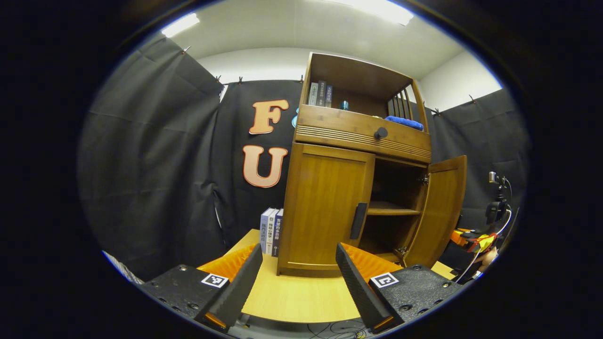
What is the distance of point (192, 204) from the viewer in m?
0.801

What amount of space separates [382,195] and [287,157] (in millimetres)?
667

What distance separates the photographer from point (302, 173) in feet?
1.510

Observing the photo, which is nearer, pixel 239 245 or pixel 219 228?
pixel 239 245

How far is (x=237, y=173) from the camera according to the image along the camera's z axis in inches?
40.51

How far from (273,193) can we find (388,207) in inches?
28.61

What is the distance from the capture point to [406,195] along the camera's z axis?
578mm

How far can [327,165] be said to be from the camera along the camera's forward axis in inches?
18.13

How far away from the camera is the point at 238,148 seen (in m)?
1.021

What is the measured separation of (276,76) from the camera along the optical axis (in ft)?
3.431

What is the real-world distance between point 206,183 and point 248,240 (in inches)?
21.13

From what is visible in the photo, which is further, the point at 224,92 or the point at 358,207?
the point at 224,92

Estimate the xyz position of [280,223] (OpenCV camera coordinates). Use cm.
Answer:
(-9.1, 25.9, 62.6)

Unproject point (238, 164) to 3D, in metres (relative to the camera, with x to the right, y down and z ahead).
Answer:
(-0.453, -0.064, 1.026)

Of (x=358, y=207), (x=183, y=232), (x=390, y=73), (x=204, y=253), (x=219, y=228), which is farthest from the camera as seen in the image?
(x=219, y=228)

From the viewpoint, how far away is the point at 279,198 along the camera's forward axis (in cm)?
101.3

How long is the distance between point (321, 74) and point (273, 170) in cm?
76.1

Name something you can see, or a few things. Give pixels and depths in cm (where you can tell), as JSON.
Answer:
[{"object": "shoe cabinet", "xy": [362, 135], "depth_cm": 46.0}, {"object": "table", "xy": [297, 296]}, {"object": "shelf", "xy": [390, 210], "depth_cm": 48.7}]
